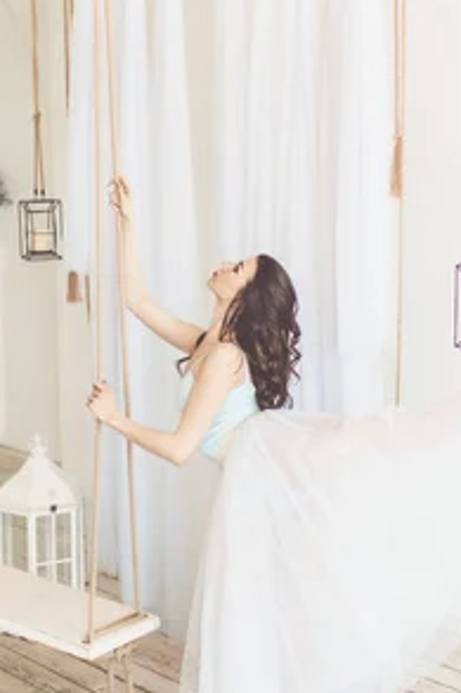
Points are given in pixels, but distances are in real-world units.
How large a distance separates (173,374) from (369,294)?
1008 millimetres

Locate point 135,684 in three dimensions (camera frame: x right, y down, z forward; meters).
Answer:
(-0.29, 1.05, 4.30)

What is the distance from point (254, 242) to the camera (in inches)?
164

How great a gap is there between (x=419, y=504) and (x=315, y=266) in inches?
34.1

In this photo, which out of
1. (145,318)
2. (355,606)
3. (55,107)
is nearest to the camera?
(355,606)

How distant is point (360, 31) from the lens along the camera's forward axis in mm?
3827

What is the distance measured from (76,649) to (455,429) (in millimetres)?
1118

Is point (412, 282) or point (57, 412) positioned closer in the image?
point (412, 282)

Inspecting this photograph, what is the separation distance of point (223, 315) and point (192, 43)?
5.68ft

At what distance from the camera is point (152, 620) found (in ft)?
12.0

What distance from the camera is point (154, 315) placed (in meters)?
4.18

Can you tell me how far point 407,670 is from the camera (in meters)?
3.55

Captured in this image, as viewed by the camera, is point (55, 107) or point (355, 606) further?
point (55, 107)

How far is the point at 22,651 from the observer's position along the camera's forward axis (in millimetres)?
4601

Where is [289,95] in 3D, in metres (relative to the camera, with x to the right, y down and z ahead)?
(0.18, -0.75, 4.02)

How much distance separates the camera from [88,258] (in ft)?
15.0

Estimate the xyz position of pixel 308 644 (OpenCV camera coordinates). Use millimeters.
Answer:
(195, 745, 3450)

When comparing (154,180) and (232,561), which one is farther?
(154,180)

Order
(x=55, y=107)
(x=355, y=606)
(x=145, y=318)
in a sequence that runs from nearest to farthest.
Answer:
1. (x=355, y=606)
2. (x=145, y=318)
3. (x=55, y=107)

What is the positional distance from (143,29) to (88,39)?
0.19 metres

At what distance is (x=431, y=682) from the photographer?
4297 mm

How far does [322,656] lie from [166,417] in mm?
1435

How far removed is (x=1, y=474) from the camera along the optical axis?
675 cm
